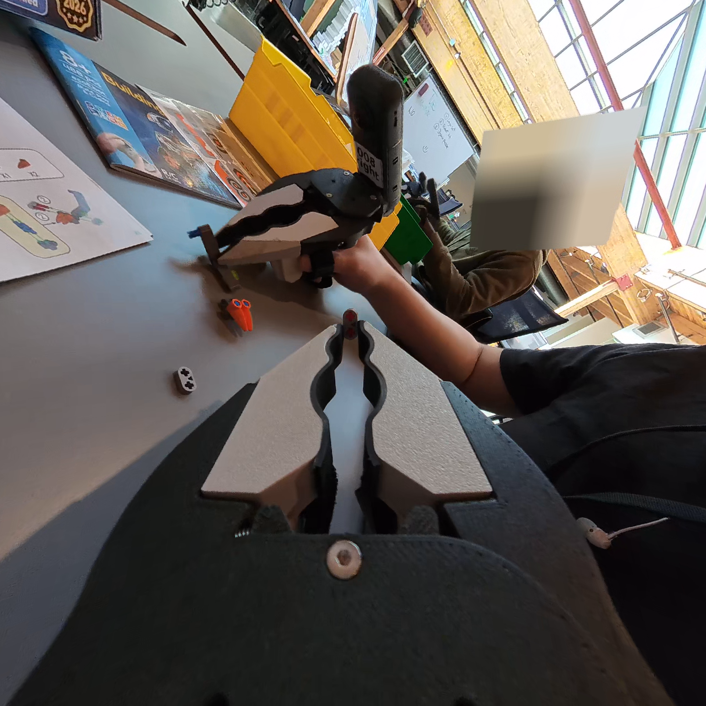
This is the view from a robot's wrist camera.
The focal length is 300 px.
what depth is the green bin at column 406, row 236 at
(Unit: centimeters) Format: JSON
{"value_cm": 78.7}

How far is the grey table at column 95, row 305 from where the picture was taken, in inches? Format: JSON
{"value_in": 6.0}

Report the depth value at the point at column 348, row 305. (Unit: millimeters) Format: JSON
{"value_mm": 407}

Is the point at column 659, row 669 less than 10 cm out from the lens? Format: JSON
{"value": false}

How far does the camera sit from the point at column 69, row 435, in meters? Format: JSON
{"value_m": 0.119}

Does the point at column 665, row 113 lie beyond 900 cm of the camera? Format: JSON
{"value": false}

